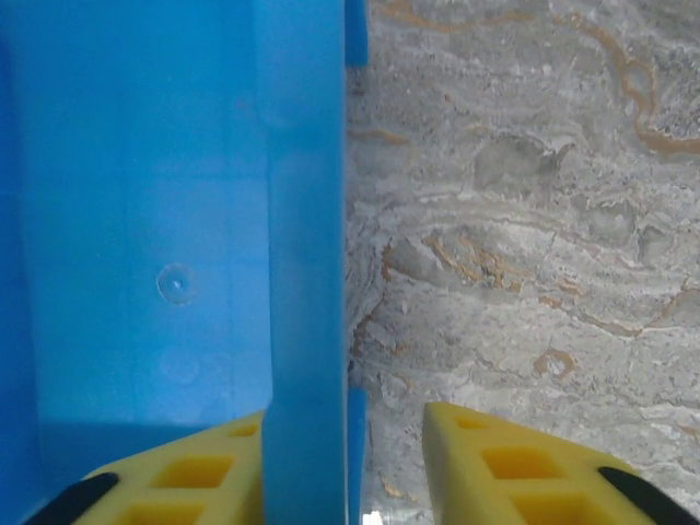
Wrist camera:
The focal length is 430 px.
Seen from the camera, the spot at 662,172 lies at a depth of 0.154 m.
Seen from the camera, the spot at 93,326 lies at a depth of 0.173 m.
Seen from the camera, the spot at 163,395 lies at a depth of 0.174 m.
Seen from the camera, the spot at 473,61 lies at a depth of 0.155 m.
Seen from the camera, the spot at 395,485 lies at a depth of 0.172 m.
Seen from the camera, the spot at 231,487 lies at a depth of 0.060 m.
